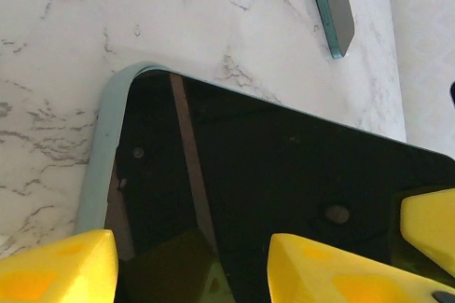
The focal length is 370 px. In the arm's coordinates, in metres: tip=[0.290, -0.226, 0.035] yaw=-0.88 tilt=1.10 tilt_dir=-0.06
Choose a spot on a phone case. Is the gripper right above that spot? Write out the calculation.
Phone case: at (92, 168)
Spot straight below the gripper: (160, 248)
Gap right in the picture ≈ -0.014 m
Gap up in the picture ≈ 0.022 m
Picture right, in the arm's axes = (cos(yaw), sin(yaw)) = (cos(-0.88), sin(-0.88)) = (0.637, -0.771)
Picture up, in the arm's axes = (-sin(yaw), cos(yaw)) = (0.771, 0.637)
Move = gap right × picture right + gap up × picture up = -0.014 × (0.637, -0.771) + 0.022 × (0.771, 0.637) = (0.008, 0.025) m
Target = tip + move = (0.290, -0.226) + (0.008, 0.025) = (0.298, -0.201) m
Length of the move = √(0.008² + 0.025²) = 0.026 m
Lined up (within 0.02 m)? 0.026 ≥ 0.02, so no
